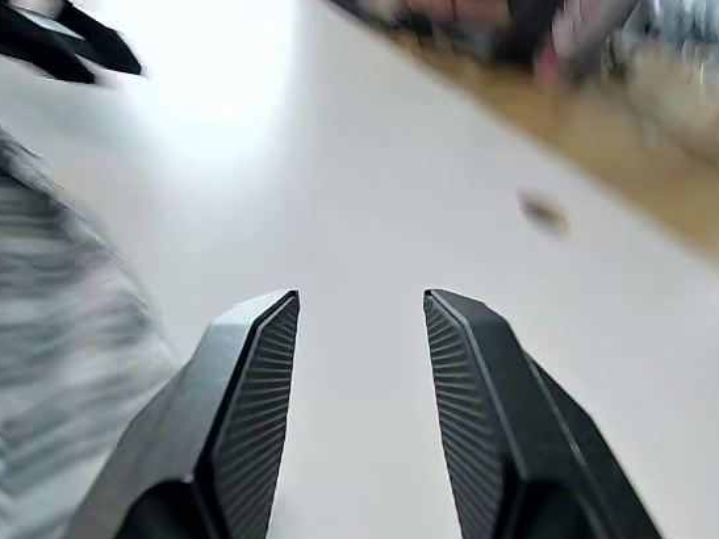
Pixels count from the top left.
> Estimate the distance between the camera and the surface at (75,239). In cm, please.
21.7 cm
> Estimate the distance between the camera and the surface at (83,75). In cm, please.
30.0 cm
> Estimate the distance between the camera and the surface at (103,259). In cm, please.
21.1 cm
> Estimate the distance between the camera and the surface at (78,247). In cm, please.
21.3 cm
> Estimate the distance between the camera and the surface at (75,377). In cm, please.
16.3 cm
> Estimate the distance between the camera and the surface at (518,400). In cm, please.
6.1 cm
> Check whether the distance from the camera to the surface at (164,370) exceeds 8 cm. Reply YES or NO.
YES
